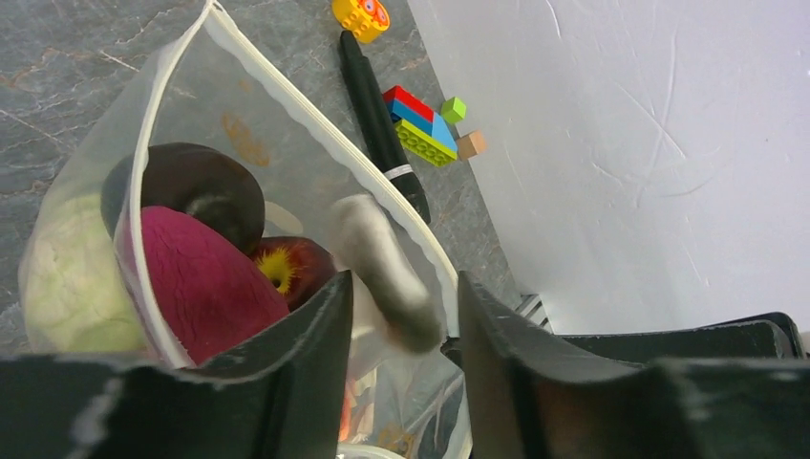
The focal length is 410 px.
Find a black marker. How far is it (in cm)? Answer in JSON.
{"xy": [386, 153], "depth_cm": 45.4}
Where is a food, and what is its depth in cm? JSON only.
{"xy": [293, 260], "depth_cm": 20.1}
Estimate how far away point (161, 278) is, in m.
0.130
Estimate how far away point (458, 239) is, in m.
0.553
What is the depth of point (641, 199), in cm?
51.8
